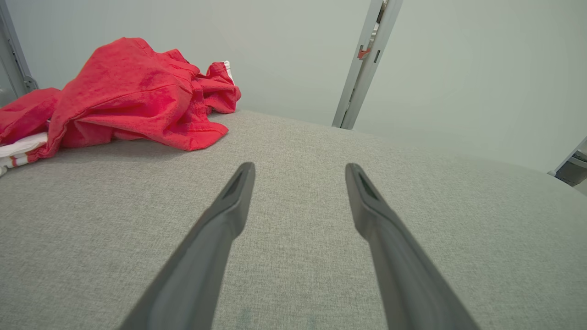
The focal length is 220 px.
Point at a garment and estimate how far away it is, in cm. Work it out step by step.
Pixel: (139, 95)
Edges: (114, 41), (122, 138)
Span in pixels = √((122 − 114)² + (138 − 41)²) = 97 px
Physical span ≈ 11.1 cm
Depth = focal length × physical span ÷ span in pixels = 220 × 11.1 ÷ 97 = 25.2 cm
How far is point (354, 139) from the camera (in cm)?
42.6
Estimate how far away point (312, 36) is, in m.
0.61
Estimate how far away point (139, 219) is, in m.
0.20
